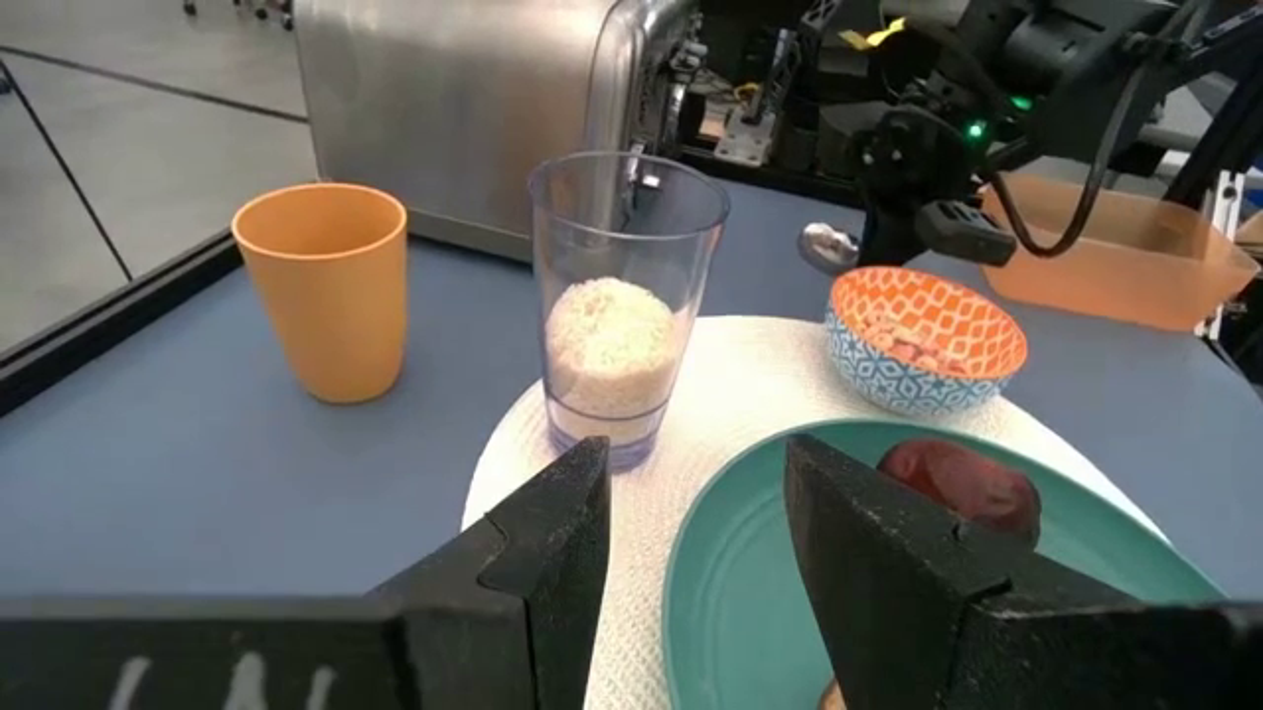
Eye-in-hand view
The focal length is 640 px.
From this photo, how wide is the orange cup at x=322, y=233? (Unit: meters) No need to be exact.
About 0.07 meters
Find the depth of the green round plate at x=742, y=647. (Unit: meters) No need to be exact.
About 0.26 meters
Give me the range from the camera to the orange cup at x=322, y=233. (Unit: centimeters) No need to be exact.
About 35 centimeters
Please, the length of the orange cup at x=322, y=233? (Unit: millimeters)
About 117 millimeters
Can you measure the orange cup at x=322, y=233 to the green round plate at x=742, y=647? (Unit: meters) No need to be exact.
About 0.30 meters
